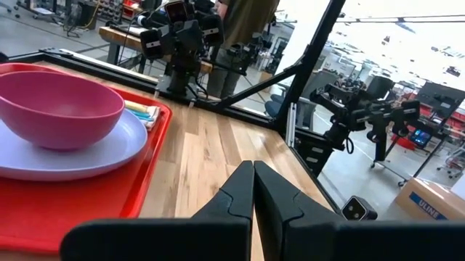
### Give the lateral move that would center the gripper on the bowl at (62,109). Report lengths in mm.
left by 285 millimetres

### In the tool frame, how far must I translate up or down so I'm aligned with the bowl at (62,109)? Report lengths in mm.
down by 37 millimetres

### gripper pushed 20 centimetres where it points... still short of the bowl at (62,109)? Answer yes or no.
yes

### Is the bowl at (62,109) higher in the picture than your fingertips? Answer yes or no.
yes

